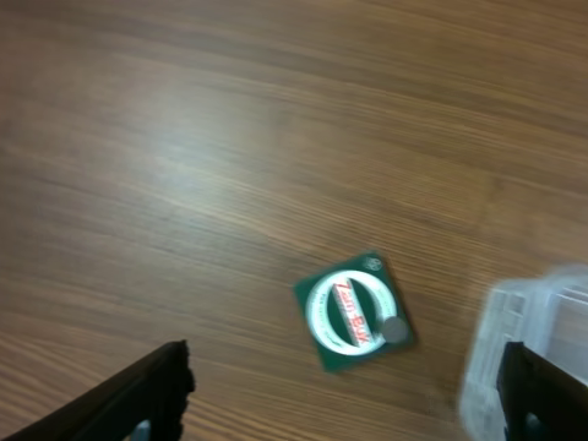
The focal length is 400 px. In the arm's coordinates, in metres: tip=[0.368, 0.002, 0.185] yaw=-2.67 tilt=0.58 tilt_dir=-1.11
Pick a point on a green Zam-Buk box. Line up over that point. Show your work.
Green Zam-Buk box: pixel (348, 295)
Spot straight below the gripper: (343, 302)
Error right in the image: about 0.004 m
Error up in the image: about 0.005 m
Image right, in the arm's axes = (cos(yaw), sin(yaw)) = (cos(-2.67), sin(-2.67)) = (-0.891, -0.454)
Image up, in the arm's axes = (-sin(yaw), cos(yaw)) = (0.454, -0.891)
Move = error right * image right + error up * image up = 0.004 * (-0.891, -0.454) + 0.005 * (0.454, -0.891) = (-0.001, -0.006) m
Target = tip + move = (0.368, 0.002) + (-0.001, -0.006) = (0.367, -0.004) m
Distance to move = sqrt((-0.001)^2 + (-0.006)^2) = 0.006 m
Lined up before moving (within 0.02 m)? 0.006 < 0.02, so yes
